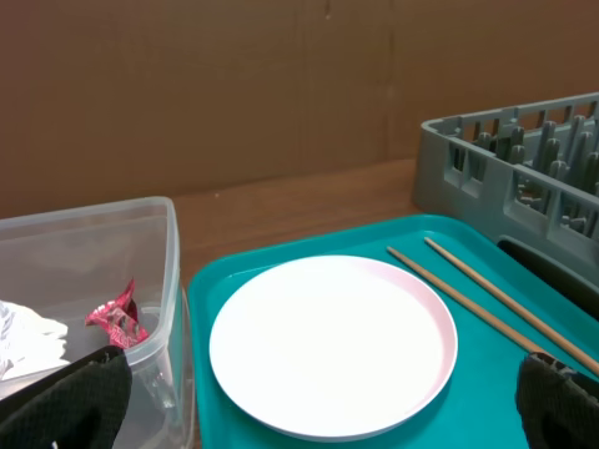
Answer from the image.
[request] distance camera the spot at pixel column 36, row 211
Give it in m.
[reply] 0.572 m
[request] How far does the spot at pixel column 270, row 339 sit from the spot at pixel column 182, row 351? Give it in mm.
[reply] 67 mm
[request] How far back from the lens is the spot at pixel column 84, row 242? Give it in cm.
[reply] 34.4 cm
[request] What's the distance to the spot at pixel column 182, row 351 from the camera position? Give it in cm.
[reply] 29.4 cm
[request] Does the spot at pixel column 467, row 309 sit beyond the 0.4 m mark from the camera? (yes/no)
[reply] no
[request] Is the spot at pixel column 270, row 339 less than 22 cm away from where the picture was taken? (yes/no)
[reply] no
